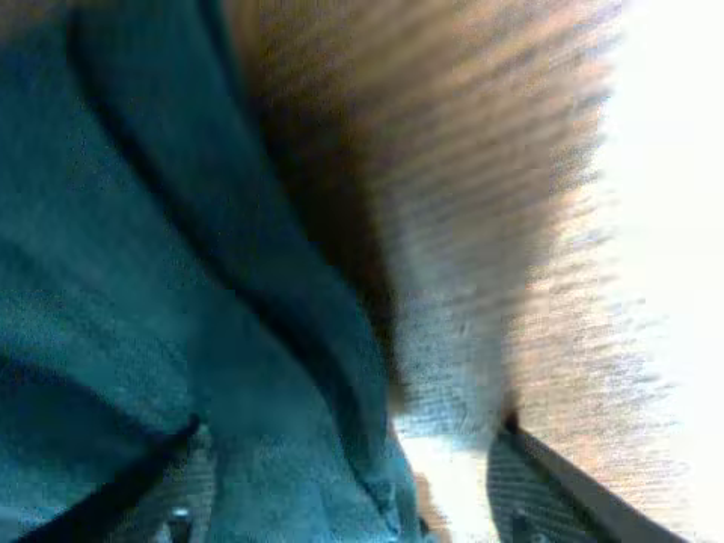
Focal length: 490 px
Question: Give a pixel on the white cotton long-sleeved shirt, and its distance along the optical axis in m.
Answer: I don't see the white cotton long-sleeved shirt anywhere in the frame.

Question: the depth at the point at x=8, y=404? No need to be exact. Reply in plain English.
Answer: Roughly 0.10m.

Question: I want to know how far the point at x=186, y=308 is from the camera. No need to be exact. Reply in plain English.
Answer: Its depth is about 0.07m.

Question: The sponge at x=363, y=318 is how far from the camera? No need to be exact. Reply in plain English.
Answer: No sponge in view, so I can't say.

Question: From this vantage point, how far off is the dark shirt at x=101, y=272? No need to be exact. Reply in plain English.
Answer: 0.07m.

